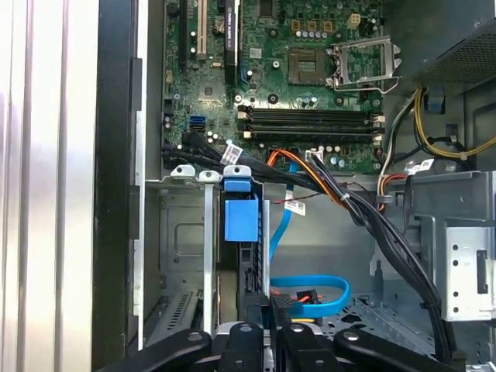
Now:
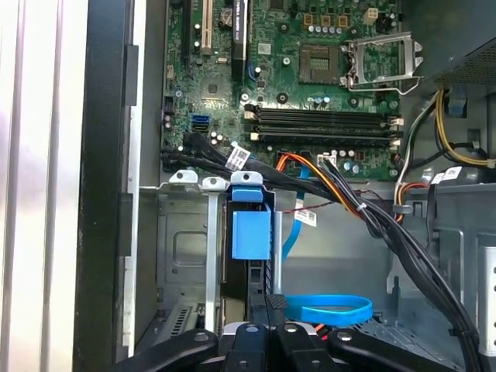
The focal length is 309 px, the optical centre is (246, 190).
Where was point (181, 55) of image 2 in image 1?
[179, 60]
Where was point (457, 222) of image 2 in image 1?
[430, 209]
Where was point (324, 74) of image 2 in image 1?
[311, 75]
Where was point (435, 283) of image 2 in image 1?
[409, 264]
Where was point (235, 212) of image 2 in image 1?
[227, 201]
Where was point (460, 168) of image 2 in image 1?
[433, 160]
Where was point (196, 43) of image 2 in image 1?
[192, 49]
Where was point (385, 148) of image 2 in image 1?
[369, 143]
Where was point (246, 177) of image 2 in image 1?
[236, 170]
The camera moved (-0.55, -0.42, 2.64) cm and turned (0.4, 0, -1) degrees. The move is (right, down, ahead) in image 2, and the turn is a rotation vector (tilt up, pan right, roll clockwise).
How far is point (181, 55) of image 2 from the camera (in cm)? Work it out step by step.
Match in image 1: (179, 60)
Lens distortion: small
Corrected for the turn = (179, 60) rotated by (-0.4, 0, 1) degrees = (181, 61)
Parallax in y = 61 - 55 = 6 px, too small to triangulate
Estimated depth ~ 30.8 cm
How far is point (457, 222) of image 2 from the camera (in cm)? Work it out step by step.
Match in image 1: (430, 209)
Lens distortion: small
Corrected for the turn = (430, 209) rotated by (-0.4, 0, 1) degrees = (430, 214)
Parallax in x = 430 - 457 = -27 px
Pixels from centre = 430 - 246 = 184 px
Depth = (focal length * move right - pixels from centre * move ahead) / parallax = (309 * (-0.55) - 184 * 2.64) / (-27) = (-169.95 - 485.76) / (-27) = -655.71 / (-27) = 24.3 cm
